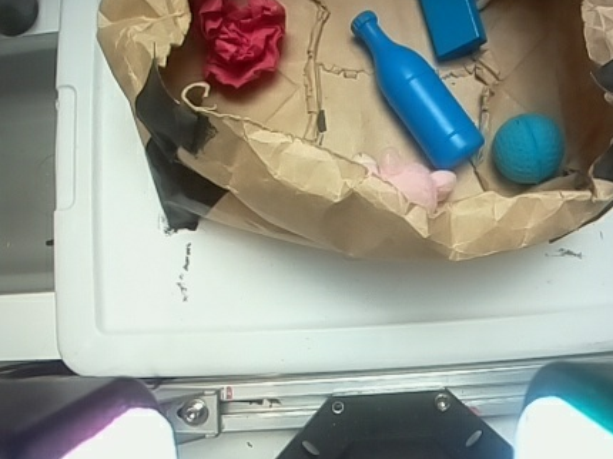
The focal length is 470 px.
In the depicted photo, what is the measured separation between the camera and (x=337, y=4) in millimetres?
306

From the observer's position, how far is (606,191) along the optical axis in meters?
0.188

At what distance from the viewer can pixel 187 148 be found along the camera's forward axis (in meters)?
0.203

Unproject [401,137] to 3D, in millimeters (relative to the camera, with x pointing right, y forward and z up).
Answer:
(59, 292, 57)

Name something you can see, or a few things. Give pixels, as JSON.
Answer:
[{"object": "white lid", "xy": [369, 298]}, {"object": "blue block", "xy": [449, 4]}]

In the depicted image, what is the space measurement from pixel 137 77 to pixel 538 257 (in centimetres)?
24.9

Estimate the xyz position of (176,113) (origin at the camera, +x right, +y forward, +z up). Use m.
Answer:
(-0.053, 0.193, 0.047)

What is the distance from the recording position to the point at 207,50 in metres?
0.285

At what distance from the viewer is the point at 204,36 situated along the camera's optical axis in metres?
0.277

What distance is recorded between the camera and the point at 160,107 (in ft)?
0.640

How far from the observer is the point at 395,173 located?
0.278 meters

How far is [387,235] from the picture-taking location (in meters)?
0.203
